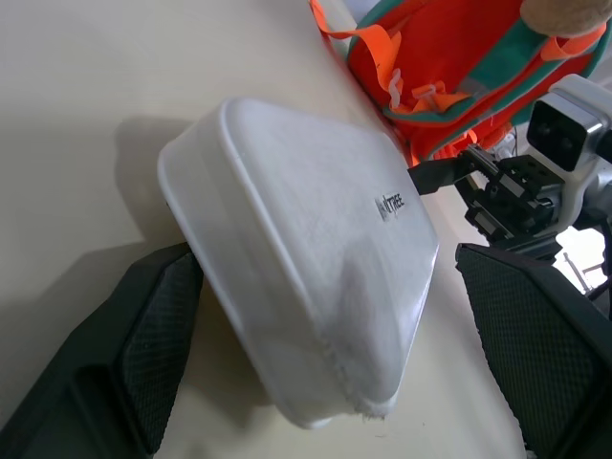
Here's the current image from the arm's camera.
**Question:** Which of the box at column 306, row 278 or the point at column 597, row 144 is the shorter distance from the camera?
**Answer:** box at column 306, row 278

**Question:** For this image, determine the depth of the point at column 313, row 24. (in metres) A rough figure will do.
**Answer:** 0.30

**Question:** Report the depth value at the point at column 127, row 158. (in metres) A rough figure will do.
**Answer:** 0.10

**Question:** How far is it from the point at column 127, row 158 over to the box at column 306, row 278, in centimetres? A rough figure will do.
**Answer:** 6

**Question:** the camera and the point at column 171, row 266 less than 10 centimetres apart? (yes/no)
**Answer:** yes

